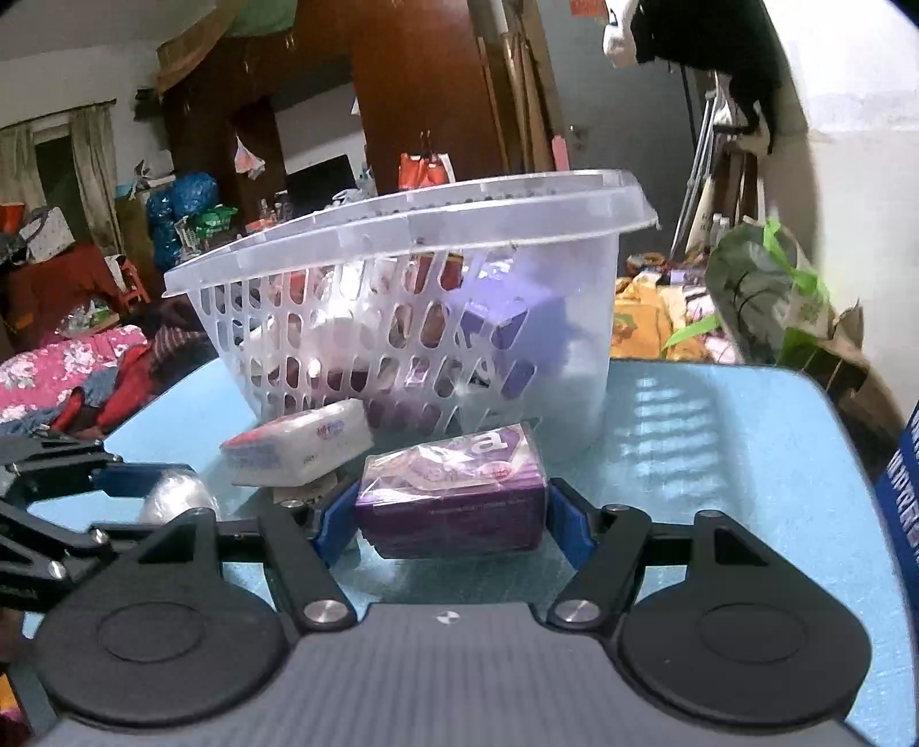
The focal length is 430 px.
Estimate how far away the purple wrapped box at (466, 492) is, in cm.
11.9
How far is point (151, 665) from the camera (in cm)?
3.7
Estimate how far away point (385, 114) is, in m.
2.079
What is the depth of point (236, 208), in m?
2.704
